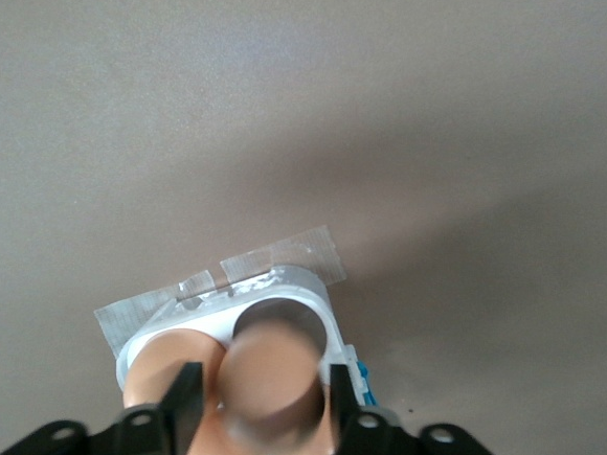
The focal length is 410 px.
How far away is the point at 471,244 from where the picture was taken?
7.96 inches

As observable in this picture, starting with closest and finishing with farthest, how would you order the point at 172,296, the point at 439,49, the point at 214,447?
the point at 214,447, the point at 439,49, the point at 172,296

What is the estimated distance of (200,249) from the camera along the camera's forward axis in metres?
0.203

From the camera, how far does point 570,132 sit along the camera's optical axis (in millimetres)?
189

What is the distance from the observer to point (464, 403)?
0.734 ft

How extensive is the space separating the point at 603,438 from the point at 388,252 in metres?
0.168

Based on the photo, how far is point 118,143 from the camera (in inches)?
7.52

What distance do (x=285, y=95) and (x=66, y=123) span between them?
0.343 ft

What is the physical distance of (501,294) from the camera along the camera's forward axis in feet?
0.683

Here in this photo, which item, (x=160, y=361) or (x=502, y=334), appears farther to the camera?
(x=502, y=334)

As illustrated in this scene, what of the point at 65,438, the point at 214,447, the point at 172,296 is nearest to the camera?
the point at 65,438

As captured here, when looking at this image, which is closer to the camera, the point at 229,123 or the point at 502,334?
the point at 229,123

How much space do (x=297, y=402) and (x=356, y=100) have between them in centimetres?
13.1

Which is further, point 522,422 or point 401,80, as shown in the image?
point 522,422

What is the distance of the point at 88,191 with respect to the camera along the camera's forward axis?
0.196m

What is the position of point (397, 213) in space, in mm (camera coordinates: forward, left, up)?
(199, -45, 7)

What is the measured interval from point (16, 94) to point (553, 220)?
0.263m

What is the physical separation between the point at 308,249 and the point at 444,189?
72mm

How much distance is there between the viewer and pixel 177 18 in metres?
0.178

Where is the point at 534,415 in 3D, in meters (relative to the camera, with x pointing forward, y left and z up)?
(0.225, -0.129, -0.106)

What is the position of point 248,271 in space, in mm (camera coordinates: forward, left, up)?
(206, 28, -23)

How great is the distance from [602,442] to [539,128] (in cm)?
18.3

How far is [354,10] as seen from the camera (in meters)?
0.177
